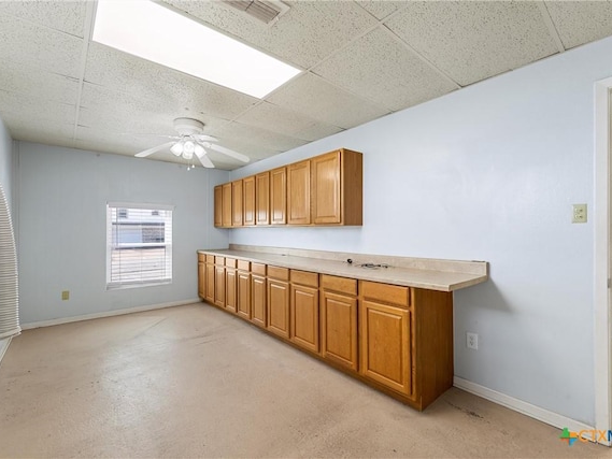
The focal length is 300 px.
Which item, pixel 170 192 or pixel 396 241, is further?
pixel 170 192

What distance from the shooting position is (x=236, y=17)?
1.64 meters

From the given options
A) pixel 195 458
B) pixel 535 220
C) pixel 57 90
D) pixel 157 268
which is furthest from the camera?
pixel 157 268

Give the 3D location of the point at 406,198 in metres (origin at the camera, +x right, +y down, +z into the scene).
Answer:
(0.95, -0.29, 2.85)

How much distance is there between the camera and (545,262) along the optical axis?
2.05 m

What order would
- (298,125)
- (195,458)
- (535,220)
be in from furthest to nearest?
(298,125) > (535,220) > (195,458)

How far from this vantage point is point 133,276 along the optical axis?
4.77m

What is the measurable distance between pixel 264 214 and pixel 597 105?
11.2 feet

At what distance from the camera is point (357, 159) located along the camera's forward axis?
3204 mm

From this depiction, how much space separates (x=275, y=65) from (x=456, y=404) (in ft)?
9.25

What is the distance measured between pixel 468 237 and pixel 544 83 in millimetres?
1167

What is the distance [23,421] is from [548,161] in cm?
394

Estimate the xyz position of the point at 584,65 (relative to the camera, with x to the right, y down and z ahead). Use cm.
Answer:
(176, -104, 190)

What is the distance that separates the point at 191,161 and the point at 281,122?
8.12ft

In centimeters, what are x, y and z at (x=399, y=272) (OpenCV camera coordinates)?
(79, 36, 254)

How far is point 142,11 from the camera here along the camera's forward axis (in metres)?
1.67

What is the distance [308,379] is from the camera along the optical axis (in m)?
2.58

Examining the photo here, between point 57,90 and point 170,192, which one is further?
point 170,192

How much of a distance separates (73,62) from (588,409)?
13.3ft

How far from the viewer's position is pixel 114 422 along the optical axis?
2.01m

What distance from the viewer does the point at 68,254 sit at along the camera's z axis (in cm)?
423

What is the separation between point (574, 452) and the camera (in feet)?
5.71
